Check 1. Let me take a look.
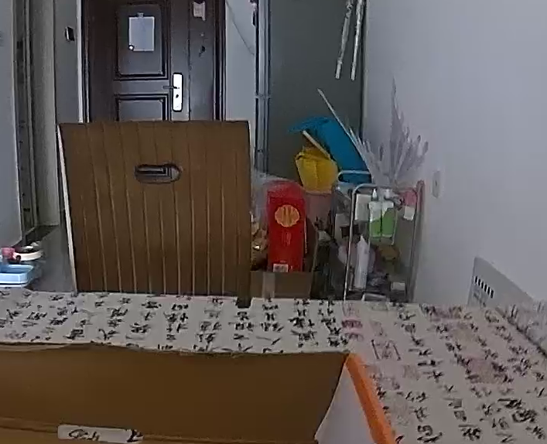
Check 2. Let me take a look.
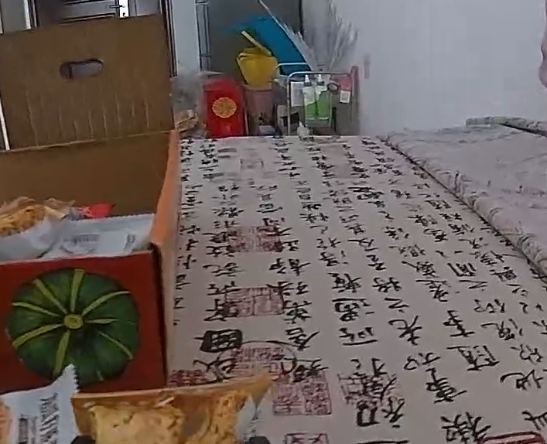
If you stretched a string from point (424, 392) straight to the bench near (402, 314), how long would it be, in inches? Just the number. 2.8
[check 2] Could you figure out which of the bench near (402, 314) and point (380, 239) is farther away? point (380, 239)
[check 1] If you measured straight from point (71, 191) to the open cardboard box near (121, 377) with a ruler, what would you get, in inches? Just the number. 31.8
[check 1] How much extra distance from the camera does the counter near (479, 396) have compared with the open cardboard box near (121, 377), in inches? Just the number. 3.9
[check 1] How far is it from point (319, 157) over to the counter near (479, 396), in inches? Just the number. 92.6
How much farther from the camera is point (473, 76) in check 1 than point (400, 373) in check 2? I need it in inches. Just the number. 51.3
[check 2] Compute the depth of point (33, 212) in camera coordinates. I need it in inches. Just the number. 10.7
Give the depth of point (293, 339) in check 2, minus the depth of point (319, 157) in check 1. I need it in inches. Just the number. -97.0
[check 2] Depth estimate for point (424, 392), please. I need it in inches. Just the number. 9.8
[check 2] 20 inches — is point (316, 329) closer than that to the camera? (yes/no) yes
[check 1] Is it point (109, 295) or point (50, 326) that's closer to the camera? point (50, 326)
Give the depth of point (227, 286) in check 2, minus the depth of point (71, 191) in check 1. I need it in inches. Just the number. -29.0
